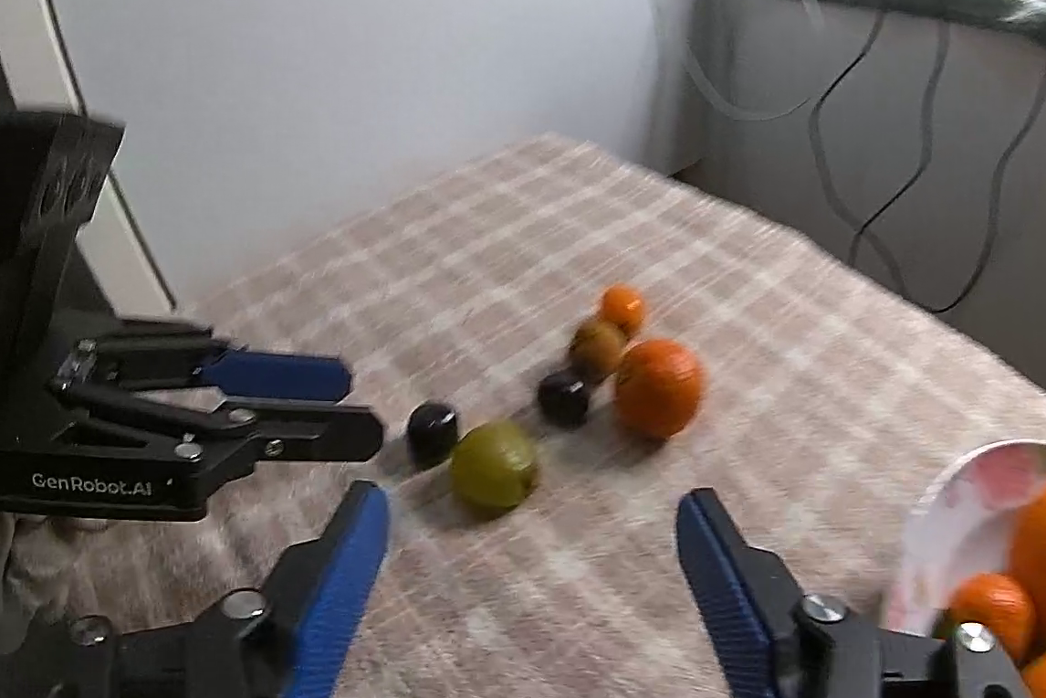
Operator: Could you tell me whether the green fruit would fit into a gap 0.02 m wide?
Robot: no
Operator: How far from the flowered plate seen at (925,506) is the dark plum seen at (433,430)? Reply in plain English.
Robot: The distance of the dark plum from the flowered plate is about 0.191 m.
